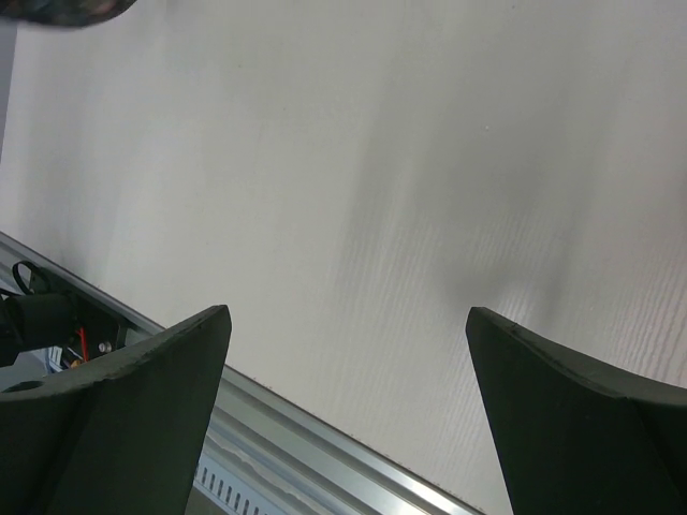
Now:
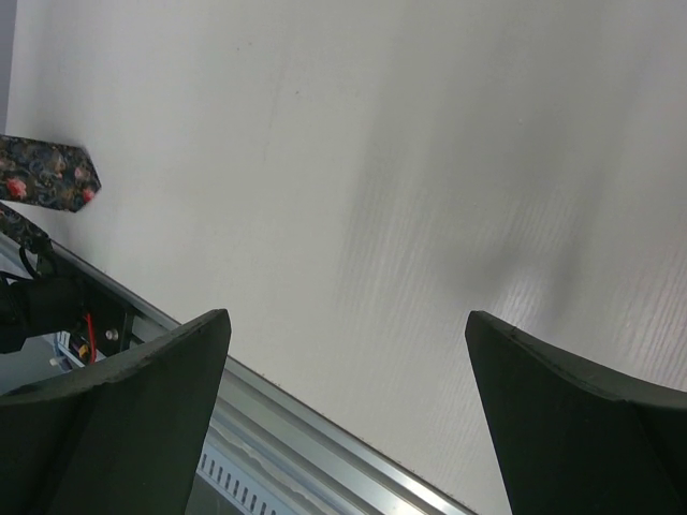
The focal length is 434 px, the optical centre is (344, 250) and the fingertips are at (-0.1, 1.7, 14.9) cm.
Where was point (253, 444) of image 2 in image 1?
[246, 449]
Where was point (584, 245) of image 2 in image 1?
[568, 255]
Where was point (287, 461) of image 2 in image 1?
[279, 463]
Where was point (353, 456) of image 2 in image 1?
[346, 455]
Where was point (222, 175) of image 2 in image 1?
[216, 188]
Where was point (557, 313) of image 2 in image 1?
[548, 326]
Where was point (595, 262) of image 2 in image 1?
[579, 271]
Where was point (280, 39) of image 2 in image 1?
[269, 61]
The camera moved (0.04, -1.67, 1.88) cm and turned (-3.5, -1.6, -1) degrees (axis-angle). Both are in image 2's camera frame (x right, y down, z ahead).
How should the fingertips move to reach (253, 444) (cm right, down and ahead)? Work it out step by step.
Match in image 1: (246, 449)
Lens distortion: small
Without the rotation = (246, 449) rotated by (3.5, 1.6, 1) degrees = (258, 415)
Parallax in y = 415 − 444 = -29 px
Pixels from centre = 415 − 250 = 165 px
Depth = (focal length × move down − pixels from centre × move ahead) / parallax = (434 × (-1.67) − 165 × 1.88) / (-29) = (-724.78 − 310.2) / (-29) = -1034.98 / (-29) = 35.7 cm
Right of the camera ≈ -7.5 cm
Down from the camera ≈ 16.2 cm
Offset = (right, down, depth) − fingertips = (-7.5, 16.2, 35.7) − (-0.1, 1.7, 14.9) = (-7.4, 14.5, 20.8) cm
If I closed now, would that point be between the fingertips? no
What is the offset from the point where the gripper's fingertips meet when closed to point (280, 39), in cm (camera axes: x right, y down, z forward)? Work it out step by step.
Match in image 1: (269, 61)
Lens distortion: small, but the shift is too small to rely on once the turn is undone
Depth ≈ 31.7 cm
Right of the camera = (x − centre x) × depth / focal length = (280 − 344) × 31.7 / 434 = -4.7 cm
Down from the camera = (y − centre y) × depth / focal length = (39 − 250) × 31.7 / 434 = -15.4 cm
Offset = (right, down, depth) − fingertips = (-4.7, -15.4, 31.7) − (-0.1, 1.7, 14.9) = (-4.6, -17.1, 16.8) cm
If I closed now, would that point be between the fingertips? no
